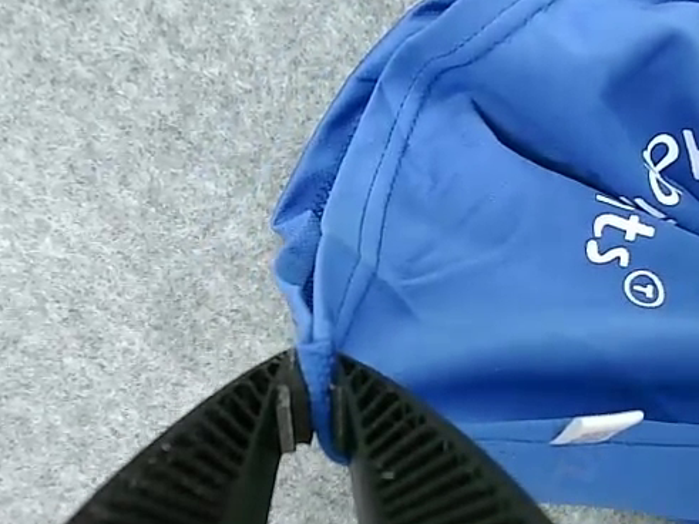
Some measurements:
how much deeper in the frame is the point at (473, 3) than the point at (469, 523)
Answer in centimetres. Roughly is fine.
10 centimeters
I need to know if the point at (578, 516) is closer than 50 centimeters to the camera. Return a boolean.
True
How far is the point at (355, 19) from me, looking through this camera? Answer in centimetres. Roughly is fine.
21 centimeters
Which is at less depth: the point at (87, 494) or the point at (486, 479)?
The point at (486, 479)
